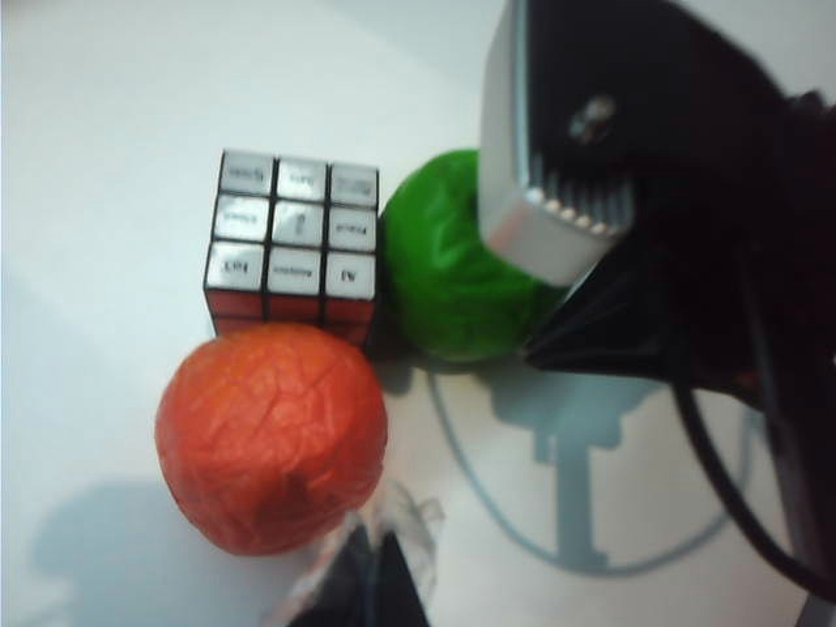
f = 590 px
Prompt: If the cube at 291,257 gets towed away from the middle of the image, which side goes first, right or left?
Response: left

Prompt: Which side edge of the frame is the orange-red ball farthest from: right or left?
Response: right

